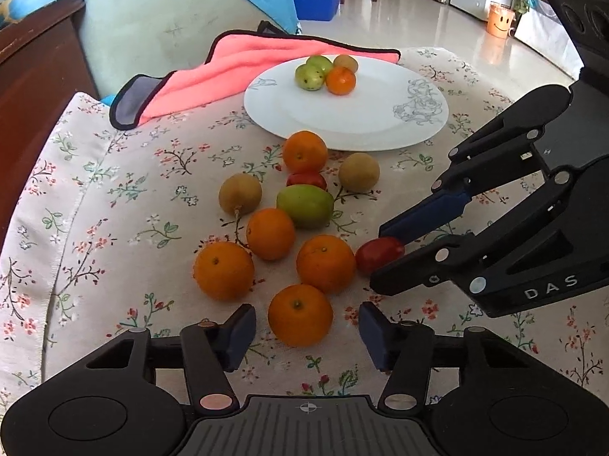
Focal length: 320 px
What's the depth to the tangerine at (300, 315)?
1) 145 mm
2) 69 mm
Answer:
1) 145 mm
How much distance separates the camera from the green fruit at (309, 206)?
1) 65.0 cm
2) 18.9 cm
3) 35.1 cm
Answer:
2) 18.9 cm
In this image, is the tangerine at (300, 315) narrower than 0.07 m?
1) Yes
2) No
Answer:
1) Yes
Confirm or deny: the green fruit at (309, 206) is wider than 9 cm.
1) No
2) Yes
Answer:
1) No
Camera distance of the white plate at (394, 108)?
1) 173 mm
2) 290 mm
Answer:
2) 290 mm
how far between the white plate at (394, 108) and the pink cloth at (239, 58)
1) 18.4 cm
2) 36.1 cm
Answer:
1) 18.4 cm
